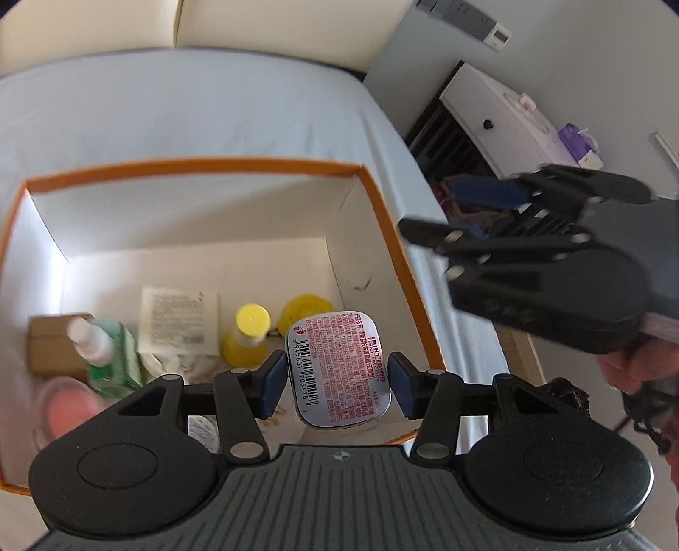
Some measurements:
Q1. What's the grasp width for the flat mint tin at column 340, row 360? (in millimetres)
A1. 41 millimetres.

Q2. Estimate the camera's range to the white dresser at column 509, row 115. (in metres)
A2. 0.601 metres.

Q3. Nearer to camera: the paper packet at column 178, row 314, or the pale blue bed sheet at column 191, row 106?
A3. The paper packet.

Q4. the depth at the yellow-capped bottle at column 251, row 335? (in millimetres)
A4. 193 millimetres.

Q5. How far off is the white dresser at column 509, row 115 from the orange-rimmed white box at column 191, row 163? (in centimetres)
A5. 71.7 centimetres.

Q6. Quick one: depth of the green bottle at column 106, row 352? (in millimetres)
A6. 151 millimetres.

